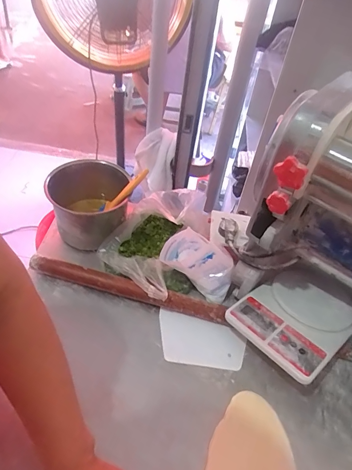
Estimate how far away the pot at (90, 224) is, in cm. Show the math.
Edge pixels: (87, 159), (87, 251)
Physical size: about 17.6 cm
Size in pixels = 251 - 159 = 92 px
Focal length: about 340 px
Distance = focal length * physical size / size in pixels = 340 * 17.6 / 92 = 65.0 cm
